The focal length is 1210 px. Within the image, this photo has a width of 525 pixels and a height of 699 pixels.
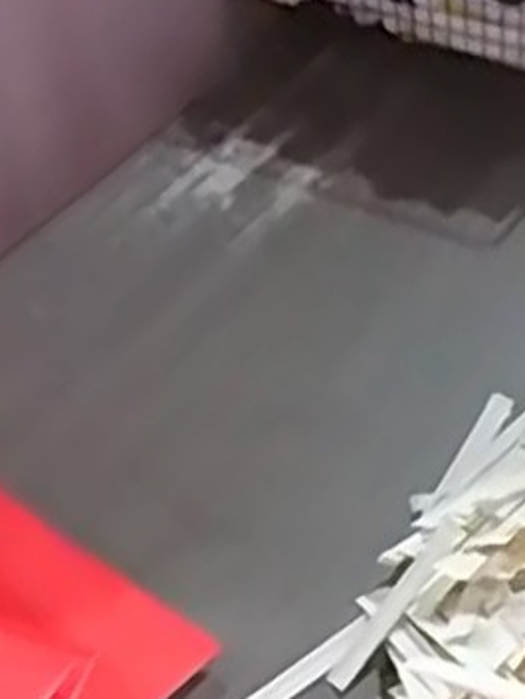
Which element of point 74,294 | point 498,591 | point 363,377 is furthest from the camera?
point 74,294

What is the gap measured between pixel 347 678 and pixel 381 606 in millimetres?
38

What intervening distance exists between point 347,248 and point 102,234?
15.7 centimetres

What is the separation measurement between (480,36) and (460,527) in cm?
36.8

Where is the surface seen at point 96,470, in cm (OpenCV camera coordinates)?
(-8.7, 6.4, 64.7)

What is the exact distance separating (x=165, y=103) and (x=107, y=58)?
8.5 cm

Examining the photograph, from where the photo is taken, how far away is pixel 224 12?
877 mm

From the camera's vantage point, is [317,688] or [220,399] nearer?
[317,688]

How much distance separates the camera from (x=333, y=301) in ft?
2.35

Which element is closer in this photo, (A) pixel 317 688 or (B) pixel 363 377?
(A) pixel 317 688

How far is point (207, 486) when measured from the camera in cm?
62.7

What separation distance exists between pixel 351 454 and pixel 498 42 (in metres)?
0.31

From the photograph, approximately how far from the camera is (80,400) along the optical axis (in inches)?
27.19

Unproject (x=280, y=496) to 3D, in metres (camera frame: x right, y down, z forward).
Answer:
(0.009, 0.075, 0.615)

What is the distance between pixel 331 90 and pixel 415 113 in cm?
6.6

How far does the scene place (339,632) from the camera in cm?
55.1

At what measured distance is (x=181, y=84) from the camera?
86.7 cm

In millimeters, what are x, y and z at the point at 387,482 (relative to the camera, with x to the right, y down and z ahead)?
(63, 67, 610)

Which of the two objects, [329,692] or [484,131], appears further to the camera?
[484,131]

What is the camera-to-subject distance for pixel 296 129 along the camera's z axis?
0.86 metres

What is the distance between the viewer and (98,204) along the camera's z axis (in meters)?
0.81

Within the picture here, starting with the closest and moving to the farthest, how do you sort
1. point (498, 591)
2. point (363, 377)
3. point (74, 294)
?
point (498, 591) → point (363, 377) → point (74, 294)

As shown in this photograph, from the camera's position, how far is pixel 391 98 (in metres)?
0.85
